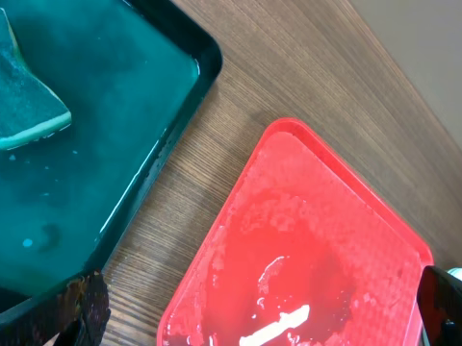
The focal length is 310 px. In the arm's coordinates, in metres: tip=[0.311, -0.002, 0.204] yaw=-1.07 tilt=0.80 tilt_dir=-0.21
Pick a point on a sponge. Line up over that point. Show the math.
Sponge: pixel (22, 111)
Going straight down, the gripper lands at: (123, 235)
Offset right in the image ≈ -0.078 m
Offset up in the image ≈ 0.091 m
Image right, in the arm's axes = (cos(yaw), sin(yaw)) = (cos(-1.07), sin(-1.07)) = (0.480, -0.877)
Image up, in the arm's axes = (-sin(yaw), cos(yaw)) = (0.877, 0.480)
Move = offset right · image right + offset up · image up = -0.078 · (0.480, -0.877) + 0.091 · (0.877, 0.480) = (0.042, 0.112) m
Target = tip + move = (0.311, -0.002) + (0.042, 0.112) = (0.353, 0.110) m
Distance to move = √(0.042² + 0.112²) = 0.120 m
Lined up before moving (within 0.02 m)? 0.120 ≥ 0.02, so no
